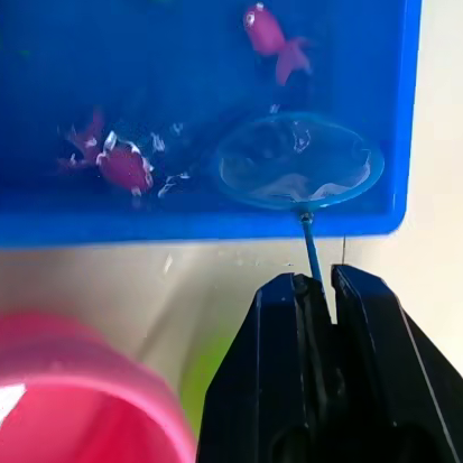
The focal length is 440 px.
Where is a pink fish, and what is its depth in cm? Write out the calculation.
Pixel: (264, 31)
Opposite edges: (253, 7), (298, 69)
Size in pixels = √((298 − 253)² + (69 − 7)²) = 77 px
Real size ≈ 3.2 cm
Distance = focal length × real size ÷ size in pixels = 440 × 3.2 ÷ 77 = 18.3 cm
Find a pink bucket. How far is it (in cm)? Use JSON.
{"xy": [52, 426], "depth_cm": 17.7}
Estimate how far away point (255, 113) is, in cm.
19.6
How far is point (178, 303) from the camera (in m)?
0.205
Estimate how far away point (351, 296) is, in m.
0.076
